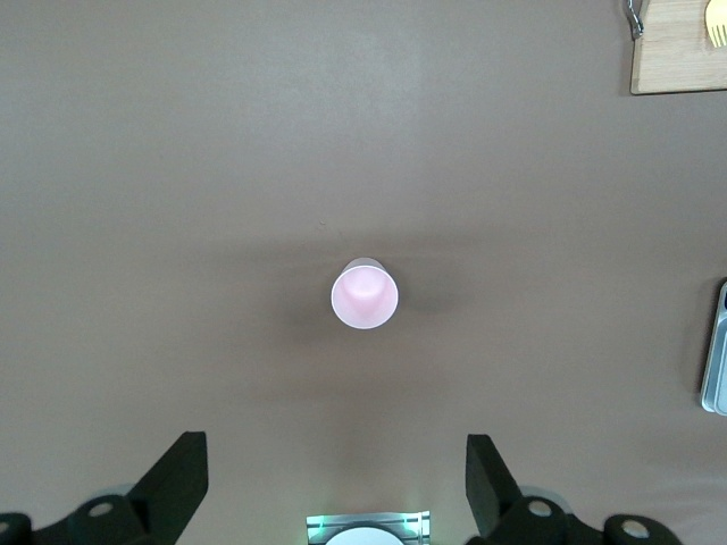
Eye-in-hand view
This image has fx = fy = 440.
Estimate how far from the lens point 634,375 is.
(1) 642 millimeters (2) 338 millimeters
(1)

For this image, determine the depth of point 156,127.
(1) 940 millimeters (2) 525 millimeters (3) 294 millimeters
(2)

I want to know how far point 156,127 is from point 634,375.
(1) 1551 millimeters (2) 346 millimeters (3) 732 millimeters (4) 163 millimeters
(3)

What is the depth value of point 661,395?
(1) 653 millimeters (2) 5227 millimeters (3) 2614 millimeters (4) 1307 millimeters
(1)

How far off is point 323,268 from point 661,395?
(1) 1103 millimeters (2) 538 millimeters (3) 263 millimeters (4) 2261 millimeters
(2)

